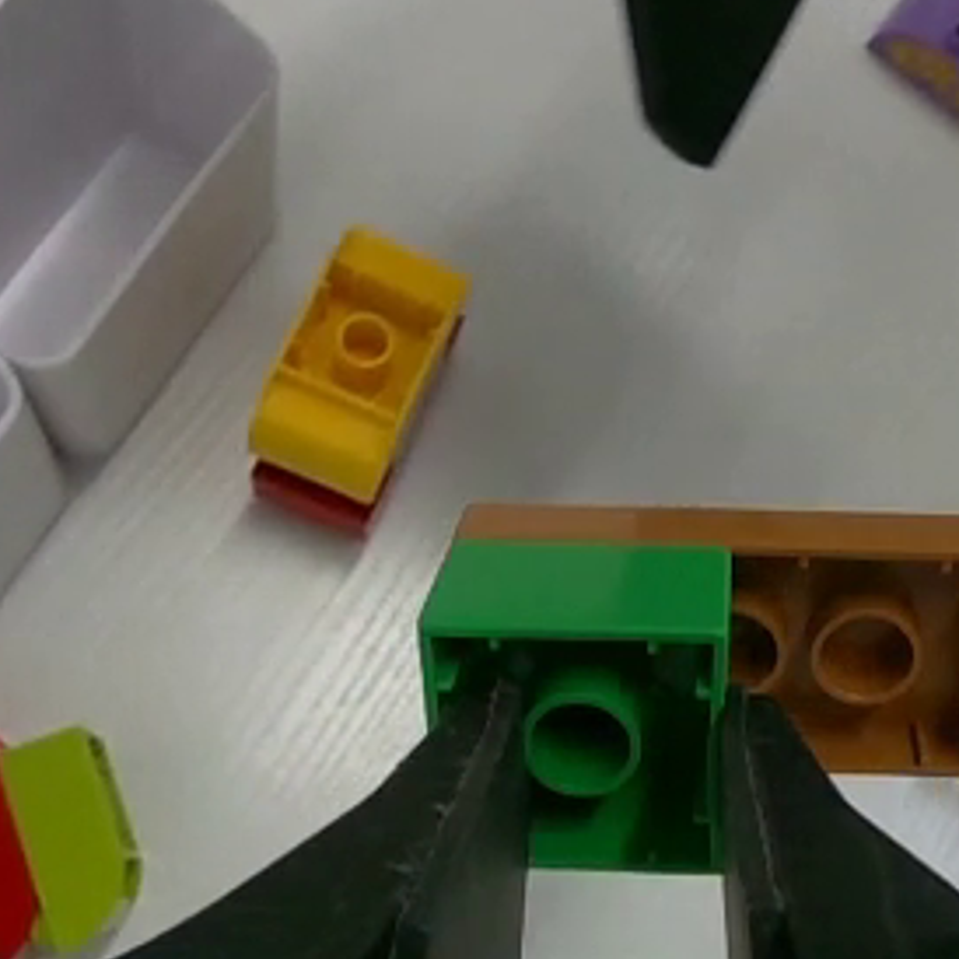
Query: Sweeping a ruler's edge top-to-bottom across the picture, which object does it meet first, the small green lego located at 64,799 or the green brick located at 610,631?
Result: The green brick.
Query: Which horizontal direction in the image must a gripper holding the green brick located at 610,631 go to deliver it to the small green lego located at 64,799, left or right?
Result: Left.
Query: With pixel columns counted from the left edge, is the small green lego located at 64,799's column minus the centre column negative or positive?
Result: Negative.
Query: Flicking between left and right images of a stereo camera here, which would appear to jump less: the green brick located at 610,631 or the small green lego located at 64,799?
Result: The small green lego.
